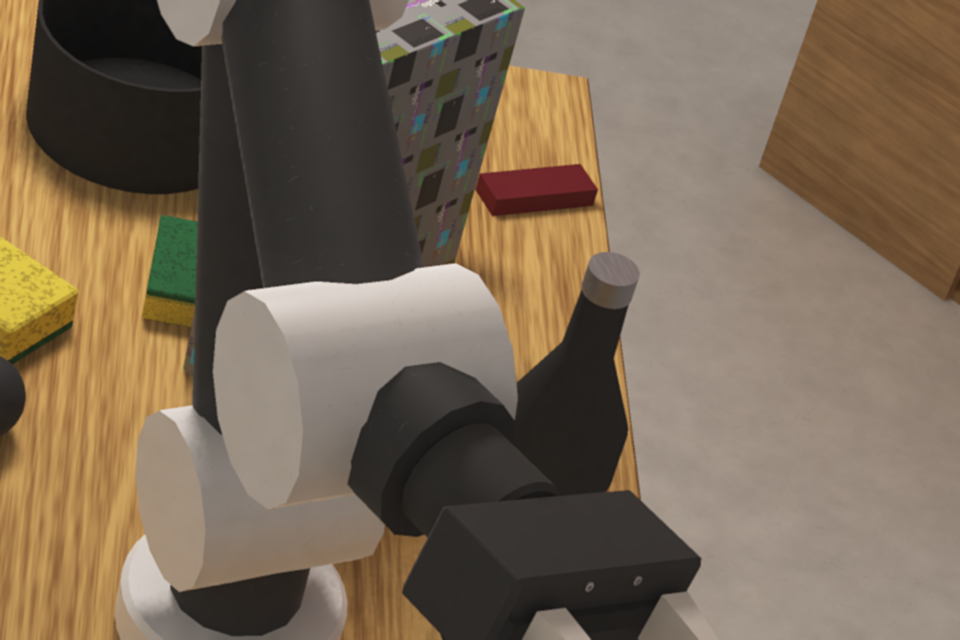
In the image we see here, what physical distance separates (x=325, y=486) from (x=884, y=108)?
6.798 ft

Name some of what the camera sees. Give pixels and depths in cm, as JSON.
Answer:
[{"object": "block", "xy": [536, 189], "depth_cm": 213.1}]

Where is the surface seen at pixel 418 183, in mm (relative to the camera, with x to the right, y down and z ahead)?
(-41, -91, 1885)

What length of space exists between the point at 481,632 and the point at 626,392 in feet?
2.494

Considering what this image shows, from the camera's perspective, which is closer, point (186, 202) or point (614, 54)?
point (186, 202)

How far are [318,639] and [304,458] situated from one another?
39.4 centimetres

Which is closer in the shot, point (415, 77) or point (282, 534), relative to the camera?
point (282, 534)

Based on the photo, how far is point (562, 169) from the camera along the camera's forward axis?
2158 millimetres

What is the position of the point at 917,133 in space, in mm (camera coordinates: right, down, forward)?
(511, -218, 3300)

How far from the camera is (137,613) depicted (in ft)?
5.528

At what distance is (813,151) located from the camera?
341.9 centimetres

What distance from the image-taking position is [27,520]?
1.772 m

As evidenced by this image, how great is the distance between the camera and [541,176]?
2.145 metres

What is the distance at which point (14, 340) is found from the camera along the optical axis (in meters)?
1.862

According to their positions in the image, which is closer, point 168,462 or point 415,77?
point 168,462

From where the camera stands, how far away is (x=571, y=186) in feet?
7.033

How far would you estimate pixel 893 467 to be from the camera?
3.107 metres

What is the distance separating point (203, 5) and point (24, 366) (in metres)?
0.455
